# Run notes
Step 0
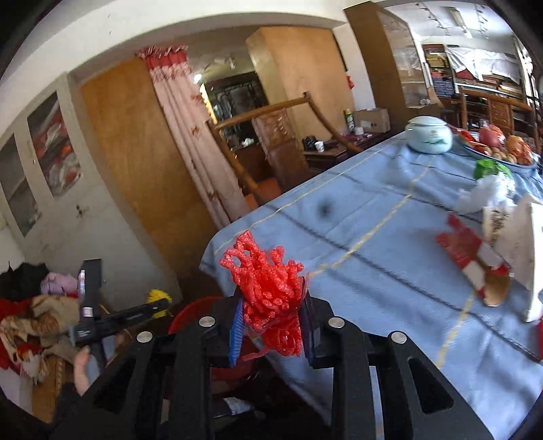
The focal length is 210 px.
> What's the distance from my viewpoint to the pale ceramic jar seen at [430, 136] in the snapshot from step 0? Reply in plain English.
Somewhere near 14.3 inches.
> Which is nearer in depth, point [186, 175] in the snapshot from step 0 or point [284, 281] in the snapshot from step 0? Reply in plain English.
Going with point [284, 281] in the snapshot from step 0.
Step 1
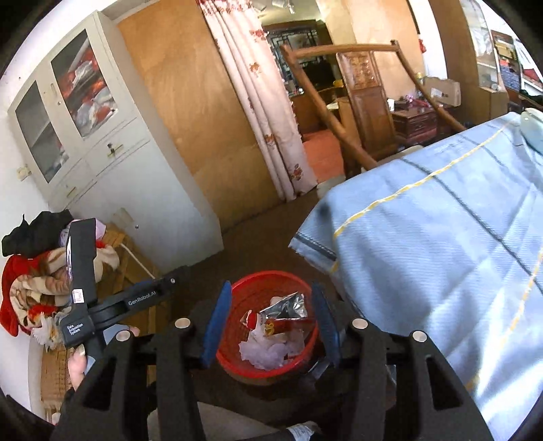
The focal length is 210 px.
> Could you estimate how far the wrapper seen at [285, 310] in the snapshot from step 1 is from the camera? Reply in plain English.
Depth: 13.3 inches.
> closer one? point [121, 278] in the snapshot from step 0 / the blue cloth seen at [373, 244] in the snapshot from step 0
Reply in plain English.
Pretty sure it's the blue cloth seen at [373, 244] in the snapshot from step 0.
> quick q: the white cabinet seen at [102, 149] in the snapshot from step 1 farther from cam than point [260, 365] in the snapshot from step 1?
Yep
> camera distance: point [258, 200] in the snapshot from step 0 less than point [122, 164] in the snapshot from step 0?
Yep
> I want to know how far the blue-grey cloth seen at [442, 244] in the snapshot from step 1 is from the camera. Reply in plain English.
Approximately 4.7 inches.
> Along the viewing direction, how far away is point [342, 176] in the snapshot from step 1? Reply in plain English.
68.9 inches from the camera.
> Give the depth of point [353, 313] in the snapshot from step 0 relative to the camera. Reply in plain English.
Approximately 6.8 inches.
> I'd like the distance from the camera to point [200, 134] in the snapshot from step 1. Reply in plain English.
Its depth is about 49.2 inches.
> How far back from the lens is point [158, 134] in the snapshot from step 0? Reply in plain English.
That's 49.1 inches.
